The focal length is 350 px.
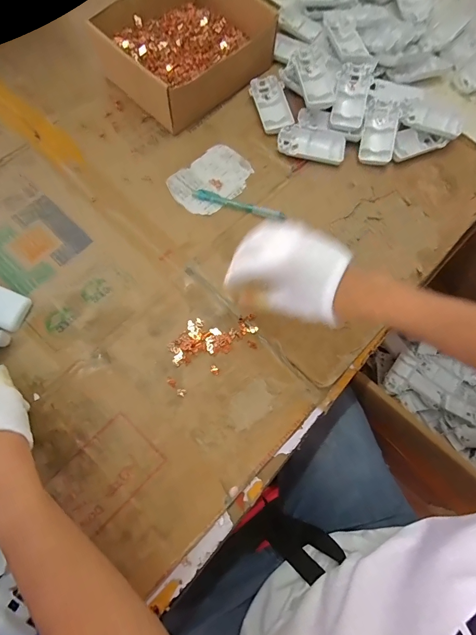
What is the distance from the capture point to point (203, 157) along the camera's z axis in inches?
20.25

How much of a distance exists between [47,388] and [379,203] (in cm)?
50.0

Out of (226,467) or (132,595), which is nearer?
(132,595)

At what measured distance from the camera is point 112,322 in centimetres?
41.7

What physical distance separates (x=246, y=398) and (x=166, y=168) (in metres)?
0.338

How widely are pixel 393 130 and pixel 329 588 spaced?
579 millimetres

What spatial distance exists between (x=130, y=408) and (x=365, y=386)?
1.182 ft

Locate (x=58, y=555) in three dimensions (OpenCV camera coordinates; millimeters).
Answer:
(-141, 187, 255)

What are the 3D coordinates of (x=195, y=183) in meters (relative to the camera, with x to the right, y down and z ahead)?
(-0.060, -0.183, 0.497)

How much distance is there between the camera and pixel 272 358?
0.421 m

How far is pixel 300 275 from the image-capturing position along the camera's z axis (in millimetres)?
333

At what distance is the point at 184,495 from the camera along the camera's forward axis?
364 millimetres

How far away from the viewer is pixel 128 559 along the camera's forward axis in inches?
13.21

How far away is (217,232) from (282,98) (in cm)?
24.0

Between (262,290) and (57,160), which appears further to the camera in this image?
(57,160)

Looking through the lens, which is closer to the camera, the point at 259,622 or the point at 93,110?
the point at 259,622

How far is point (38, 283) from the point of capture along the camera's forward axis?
425mm

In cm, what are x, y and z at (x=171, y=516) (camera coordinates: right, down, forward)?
(-7.1, 21.4, 35.6)

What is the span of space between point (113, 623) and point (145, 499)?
0.119 meters

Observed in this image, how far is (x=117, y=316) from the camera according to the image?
420mm

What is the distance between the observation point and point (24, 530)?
25.3 centimetres

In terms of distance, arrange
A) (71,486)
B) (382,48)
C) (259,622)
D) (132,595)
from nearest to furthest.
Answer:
1. (132,595)
2. (71,486)
3. (259,622)
4. (382,48)

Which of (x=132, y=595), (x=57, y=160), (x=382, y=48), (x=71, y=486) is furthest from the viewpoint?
(x=382, y=48)
